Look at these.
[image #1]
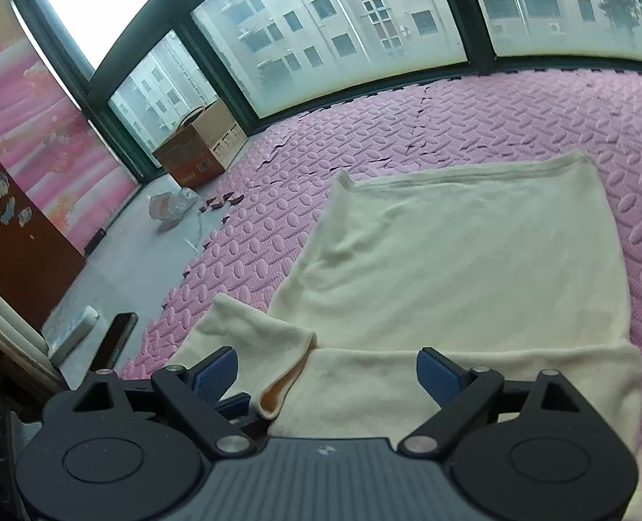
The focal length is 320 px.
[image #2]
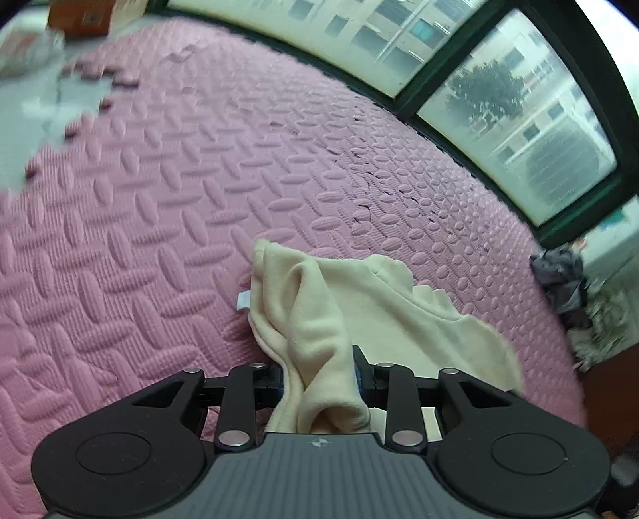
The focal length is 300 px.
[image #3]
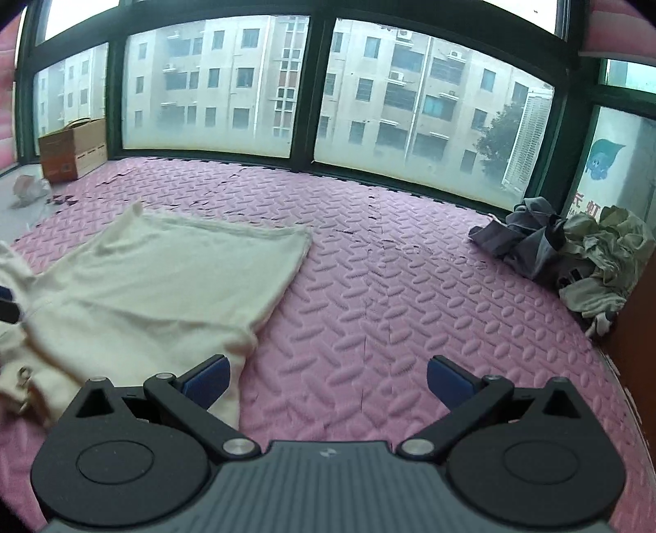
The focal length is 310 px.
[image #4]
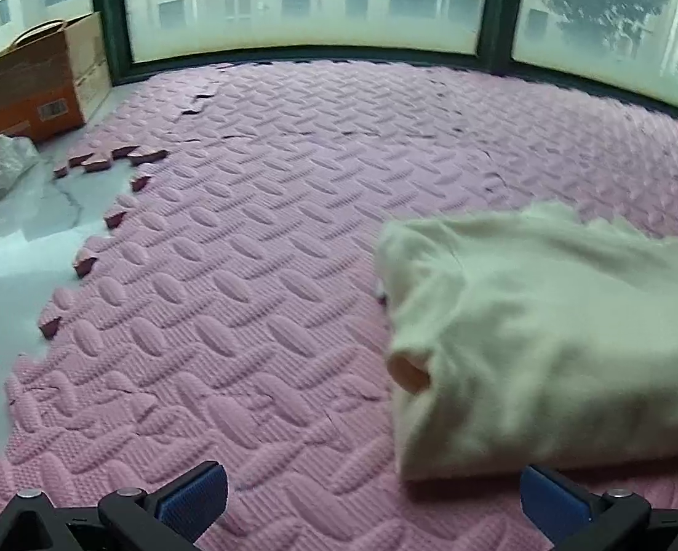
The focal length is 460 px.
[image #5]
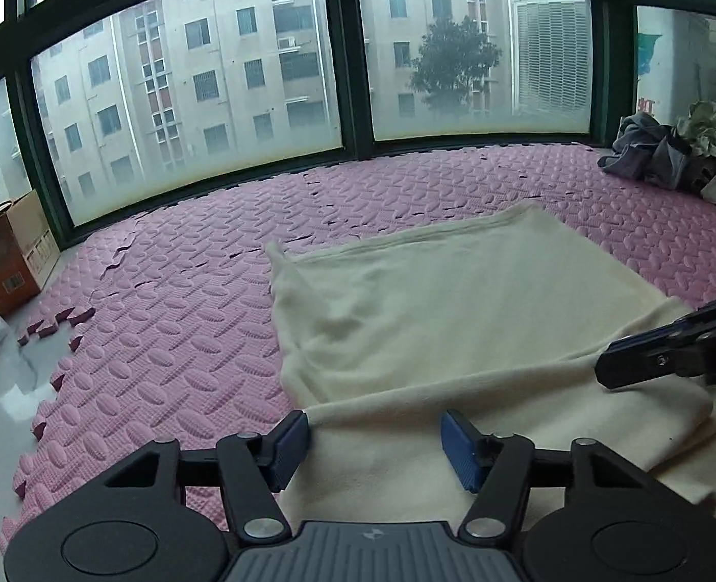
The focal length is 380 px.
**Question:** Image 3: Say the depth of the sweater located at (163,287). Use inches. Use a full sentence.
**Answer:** The photo places the sweater located at (163,287) at a depth of 10.6 inches.

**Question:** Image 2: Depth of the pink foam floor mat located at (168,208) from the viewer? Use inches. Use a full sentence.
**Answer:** The pink foam floor mat located at (168,208) lies at roughly 7.2 inches from the camera.

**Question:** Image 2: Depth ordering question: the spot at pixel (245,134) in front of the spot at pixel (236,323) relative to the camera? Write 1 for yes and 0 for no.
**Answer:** 0

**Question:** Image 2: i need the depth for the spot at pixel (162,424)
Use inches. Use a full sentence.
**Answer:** Measured from the camera, the spot at pixel (162,424) is 2.4 inches away.

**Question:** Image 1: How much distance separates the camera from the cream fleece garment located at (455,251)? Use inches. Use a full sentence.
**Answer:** The cream fleece garment located at (455,251) is at a depth of 8.9 inches.

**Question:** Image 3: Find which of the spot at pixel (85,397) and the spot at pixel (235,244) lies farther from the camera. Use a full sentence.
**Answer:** Depth comparison of the spot at pixel (85,397) and the spot at pixel (235,244): the farther is the spot at pixel (235,244).

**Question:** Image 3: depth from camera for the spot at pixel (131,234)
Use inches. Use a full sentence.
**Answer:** The depth of the spot at pixel (131,234) is 13.3 inches.

